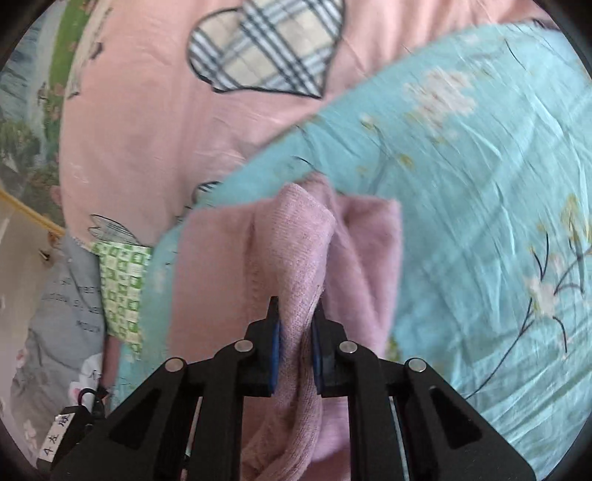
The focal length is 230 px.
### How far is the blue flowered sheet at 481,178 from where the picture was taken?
10.3cm

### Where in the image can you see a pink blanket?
141,111

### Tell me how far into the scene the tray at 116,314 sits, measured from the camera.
tray not visible

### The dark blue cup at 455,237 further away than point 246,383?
no dark blue cup visible

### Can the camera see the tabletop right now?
no

